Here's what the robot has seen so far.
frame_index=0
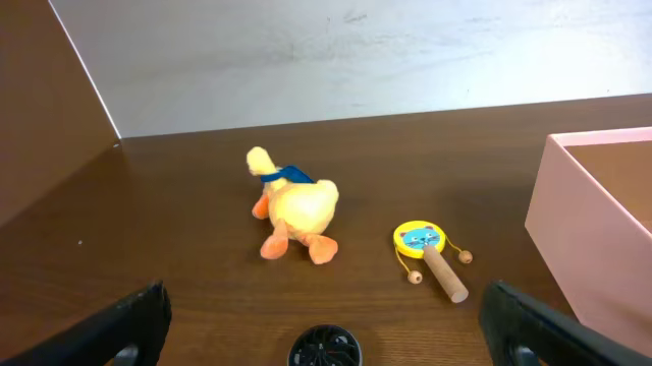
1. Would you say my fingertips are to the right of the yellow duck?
yes
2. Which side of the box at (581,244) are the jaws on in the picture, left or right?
left
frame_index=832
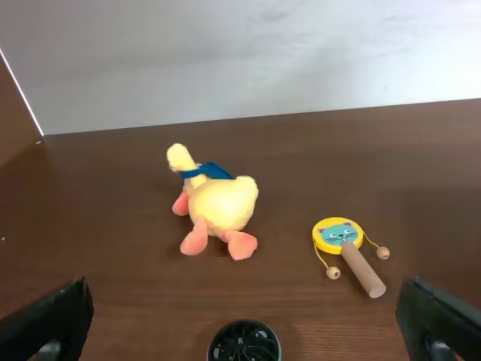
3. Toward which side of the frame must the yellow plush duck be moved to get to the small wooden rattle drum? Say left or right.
right
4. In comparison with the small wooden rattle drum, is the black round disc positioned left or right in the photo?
left
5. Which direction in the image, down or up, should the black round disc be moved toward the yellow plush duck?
up
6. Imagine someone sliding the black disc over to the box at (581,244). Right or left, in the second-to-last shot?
right
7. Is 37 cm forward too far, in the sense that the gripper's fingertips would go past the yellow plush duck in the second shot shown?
yes
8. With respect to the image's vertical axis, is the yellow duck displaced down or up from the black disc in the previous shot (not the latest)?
up
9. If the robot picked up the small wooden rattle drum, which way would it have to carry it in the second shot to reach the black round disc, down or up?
down
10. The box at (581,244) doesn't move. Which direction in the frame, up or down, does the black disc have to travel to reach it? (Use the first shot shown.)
up
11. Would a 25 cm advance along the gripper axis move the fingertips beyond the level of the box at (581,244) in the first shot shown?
yes
